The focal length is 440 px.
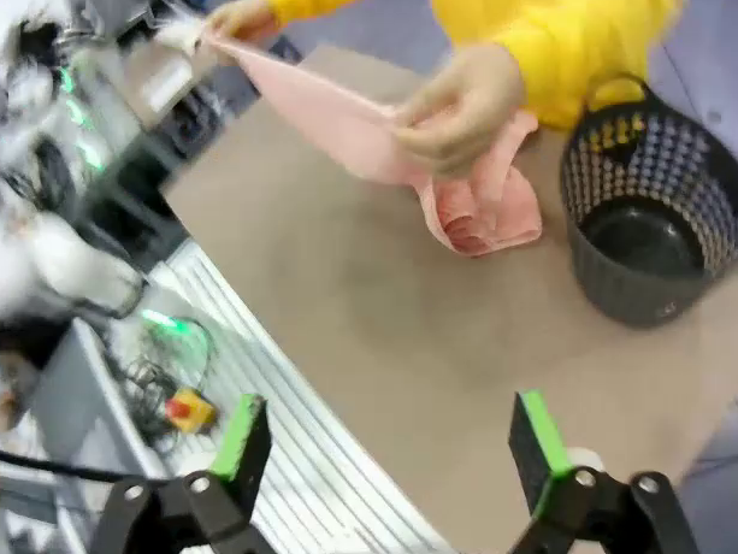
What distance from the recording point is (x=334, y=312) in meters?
0.701

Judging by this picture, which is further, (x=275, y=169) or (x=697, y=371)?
(x=275, y=169)

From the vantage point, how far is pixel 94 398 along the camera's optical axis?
36.99 inches

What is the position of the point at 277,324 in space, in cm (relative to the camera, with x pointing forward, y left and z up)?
(72.9, 15.6, -8.0)

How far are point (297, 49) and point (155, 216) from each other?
1.545 m

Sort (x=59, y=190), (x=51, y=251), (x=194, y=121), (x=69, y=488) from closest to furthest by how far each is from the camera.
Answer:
1. (x=51, y=251)
2. (x=69, y=488)
3. (x=59, y=190)
4. (x=194, y=121)

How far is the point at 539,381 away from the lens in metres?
0.549

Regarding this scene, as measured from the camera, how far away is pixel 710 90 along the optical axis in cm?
153.5

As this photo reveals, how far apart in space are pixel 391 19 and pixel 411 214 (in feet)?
7.804

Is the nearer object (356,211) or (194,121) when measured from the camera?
(356,211)

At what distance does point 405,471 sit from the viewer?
0.558 m

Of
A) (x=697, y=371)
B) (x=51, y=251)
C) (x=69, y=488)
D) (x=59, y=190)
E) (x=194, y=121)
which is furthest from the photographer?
(x=194, y=121)

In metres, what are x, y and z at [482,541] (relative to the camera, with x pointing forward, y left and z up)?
(0.485, -0.147, -0.345)

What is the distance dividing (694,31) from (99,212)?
343.6 centimetres

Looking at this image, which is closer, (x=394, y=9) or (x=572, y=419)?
(x=572, y=419)

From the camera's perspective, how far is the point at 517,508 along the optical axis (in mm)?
489

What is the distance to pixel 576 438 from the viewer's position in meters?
0.500

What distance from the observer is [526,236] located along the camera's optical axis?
640mm

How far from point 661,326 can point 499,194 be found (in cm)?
32.9

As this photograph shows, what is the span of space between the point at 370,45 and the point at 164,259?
175.9 centimetres

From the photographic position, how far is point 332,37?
2646 millimetres

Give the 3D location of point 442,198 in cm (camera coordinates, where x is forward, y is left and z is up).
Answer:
(67.8, -11.6, 12.5)

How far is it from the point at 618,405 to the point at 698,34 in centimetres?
249.6
